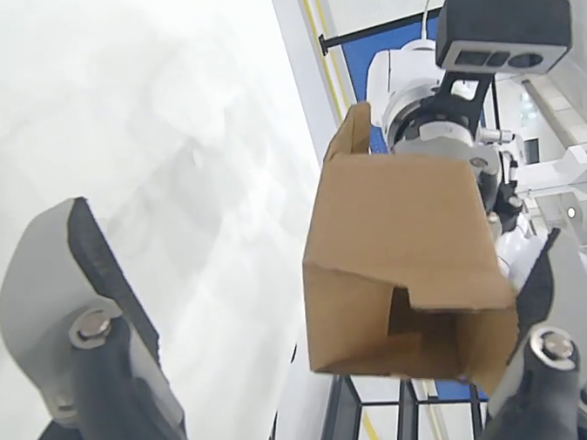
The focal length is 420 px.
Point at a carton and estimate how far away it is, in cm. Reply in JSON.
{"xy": [402, 267], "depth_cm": 16.3}
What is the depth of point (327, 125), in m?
3.069
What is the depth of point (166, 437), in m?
0.065
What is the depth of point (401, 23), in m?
2.853
